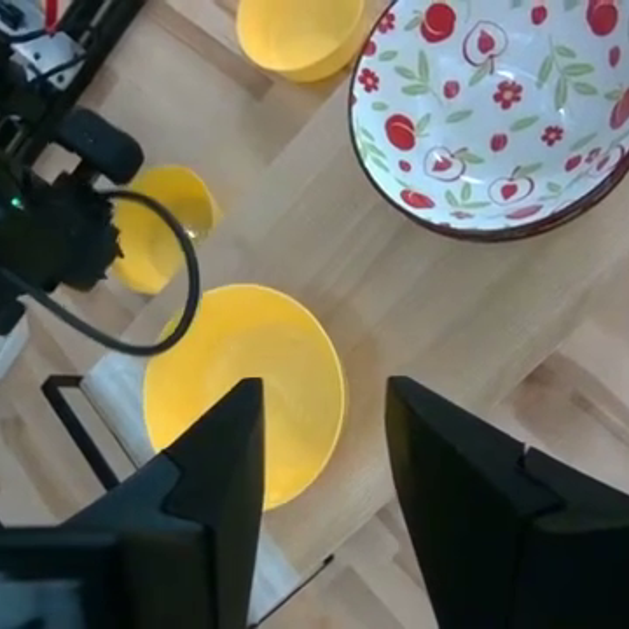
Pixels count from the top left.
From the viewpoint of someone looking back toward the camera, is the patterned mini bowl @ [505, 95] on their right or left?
left
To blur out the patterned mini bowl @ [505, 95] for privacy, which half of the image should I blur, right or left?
right
